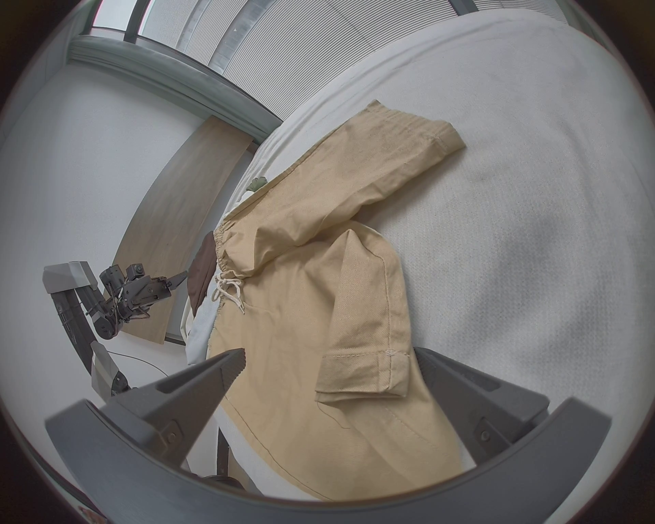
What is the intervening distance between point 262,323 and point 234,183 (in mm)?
1221

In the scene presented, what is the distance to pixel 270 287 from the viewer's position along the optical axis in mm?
249

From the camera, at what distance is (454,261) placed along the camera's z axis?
0.094m

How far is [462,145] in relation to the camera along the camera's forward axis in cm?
10.6

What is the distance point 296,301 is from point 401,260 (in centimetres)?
11.8

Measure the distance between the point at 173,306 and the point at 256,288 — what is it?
856 mm

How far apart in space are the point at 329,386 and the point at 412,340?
2.22 inches

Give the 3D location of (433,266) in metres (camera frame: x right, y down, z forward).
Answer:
(0.069, 0.003, 0.103)

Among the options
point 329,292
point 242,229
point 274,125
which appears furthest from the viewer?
point 274,125

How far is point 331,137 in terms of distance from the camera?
29.2 cm

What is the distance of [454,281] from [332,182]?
191 mm

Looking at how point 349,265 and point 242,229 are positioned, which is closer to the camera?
point 349,265

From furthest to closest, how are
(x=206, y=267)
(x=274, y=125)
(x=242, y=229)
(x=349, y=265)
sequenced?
(x=274, y=125) → (x=206, y=267) → (x=242, y=229) → (x=349, y=265)

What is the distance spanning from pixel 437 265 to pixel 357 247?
55 millimetres

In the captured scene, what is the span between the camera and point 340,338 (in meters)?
0.094

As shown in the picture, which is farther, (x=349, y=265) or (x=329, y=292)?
(x=329, y=292)

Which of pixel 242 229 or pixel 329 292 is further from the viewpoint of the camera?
pixel 242 229

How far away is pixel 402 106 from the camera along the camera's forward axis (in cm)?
18.5

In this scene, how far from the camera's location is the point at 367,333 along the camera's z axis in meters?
0.092

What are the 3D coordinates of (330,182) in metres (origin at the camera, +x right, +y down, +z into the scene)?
(0.004, -0.108, 0.226)

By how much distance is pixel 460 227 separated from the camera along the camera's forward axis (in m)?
0.097

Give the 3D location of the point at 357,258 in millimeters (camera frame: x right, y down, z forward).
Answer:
(20, -3, 117)

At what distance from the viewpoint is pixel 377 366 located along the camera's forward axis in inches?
3.25
